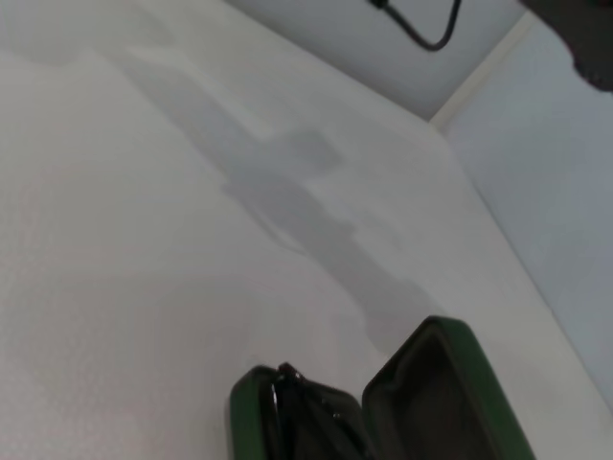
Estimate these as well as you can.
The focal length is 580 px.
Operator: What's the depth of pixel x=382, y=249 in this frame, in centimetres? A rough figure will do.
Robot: 40 centimetres or so.
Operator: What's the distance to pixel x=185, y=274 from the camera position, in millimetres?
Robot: Estimated at 266 millimetres.
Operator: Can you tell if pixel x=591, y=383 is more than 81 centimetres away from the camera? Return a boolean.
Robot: false
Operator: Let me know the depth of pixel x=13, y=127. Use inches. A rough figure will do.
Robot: That's 10 inches.
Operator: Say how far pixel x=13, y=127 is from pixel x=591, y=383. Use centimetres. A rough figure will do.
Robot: Just about 43 centimetres.
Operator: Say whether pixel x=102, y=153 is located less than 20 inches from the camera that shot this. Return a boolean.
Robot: true
